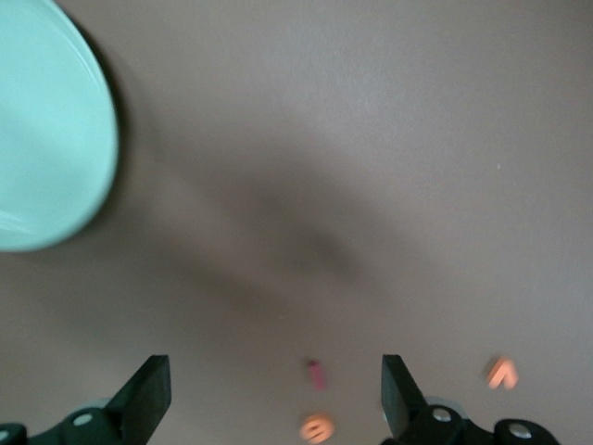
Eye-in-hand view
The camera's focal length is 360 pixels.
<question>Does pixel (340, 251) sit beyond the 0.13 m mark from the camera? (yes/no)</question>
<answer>yes</answer>
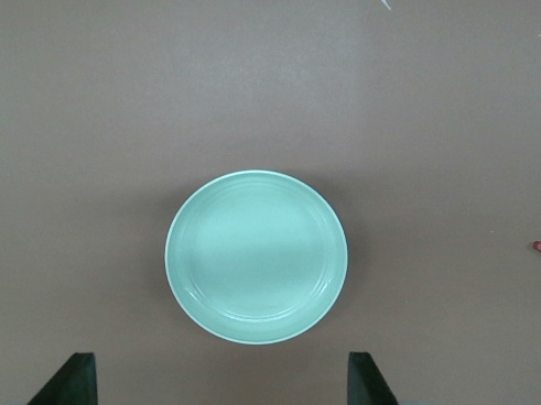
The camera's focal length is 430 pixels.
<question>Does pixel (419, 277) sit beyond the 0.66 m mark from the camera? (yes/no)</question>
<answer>no</answer>
